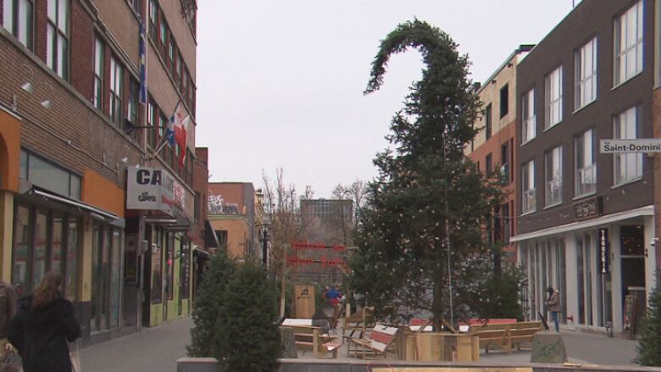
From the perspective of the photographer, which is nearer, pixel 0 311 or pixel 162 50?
pixel 0 311

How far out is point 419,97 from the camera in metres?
13.4

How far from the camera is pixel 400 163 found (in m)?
13.4

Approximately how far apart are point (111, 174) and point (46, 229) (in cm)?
528

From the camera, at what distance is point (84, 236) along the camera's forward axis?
65.3ft

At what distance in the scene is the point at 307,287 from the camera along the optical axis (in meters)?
34.1

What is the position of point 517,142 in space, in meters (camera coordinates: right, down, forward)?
(8.80, -2.04, 40.69)

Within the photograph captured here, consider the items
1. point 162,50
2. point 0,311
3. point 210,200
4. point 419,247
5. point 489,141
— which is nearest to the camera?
point 0,311

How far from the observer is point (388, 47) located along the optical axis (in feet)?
44.3

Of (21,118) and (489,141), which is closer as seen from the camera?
(21,118)

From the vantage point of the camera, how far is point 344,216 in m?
66.9

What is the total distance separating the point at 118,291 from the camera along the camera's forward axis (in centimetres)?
2441

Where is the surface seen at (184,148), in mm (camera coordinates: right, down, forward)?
(-4896, -1249, 28922)

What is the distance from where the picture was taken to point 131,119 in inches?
1017

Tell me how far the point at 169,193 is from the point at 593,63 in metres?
15.3

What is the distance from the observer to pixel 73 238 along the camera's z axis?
1928 cm

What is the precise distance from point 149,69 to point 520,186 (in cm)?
1904

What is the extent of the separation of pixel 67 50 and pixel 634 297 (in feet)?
55.7

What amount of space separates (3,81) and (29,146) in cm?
168

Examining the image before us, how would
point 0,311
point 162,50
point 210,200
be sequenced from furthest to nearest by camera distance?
point 210,200, point 162,50, point 0,311

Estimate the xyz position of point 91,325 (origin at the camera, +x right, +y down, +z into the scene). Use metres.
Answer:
(-5.87, 3.44, 21.25)

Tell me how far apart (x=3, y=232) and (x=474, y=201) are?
7.45 m

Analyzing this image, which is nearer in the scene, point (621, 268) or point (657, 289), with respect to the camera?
point (657, 289)
